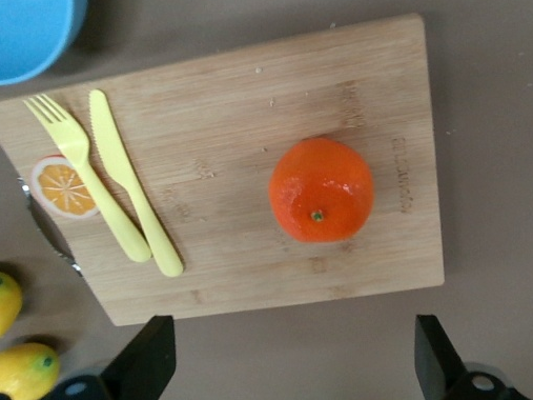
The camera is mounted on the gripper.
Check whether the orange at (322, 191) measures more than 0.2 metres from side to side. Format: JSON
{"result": false}

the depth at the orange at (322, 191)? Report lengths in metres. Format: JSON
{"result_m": 0.263}

